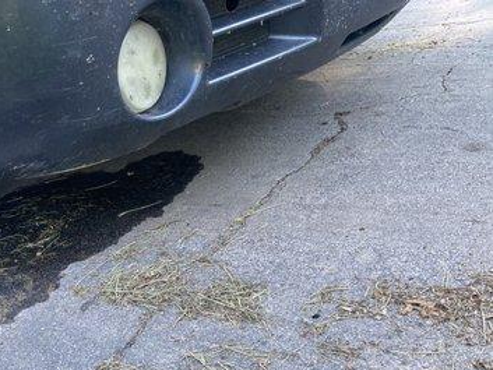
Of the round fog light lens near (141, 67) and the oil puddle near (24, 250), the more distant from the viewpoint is the oil puddle.
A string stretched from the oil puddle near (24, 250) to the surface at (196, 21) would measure 0.41 metres.
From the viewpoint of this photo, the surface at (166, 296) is 1.35 metres away.
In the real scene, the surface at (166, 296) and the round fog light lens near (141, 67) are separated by 0.28 metres, point to point.
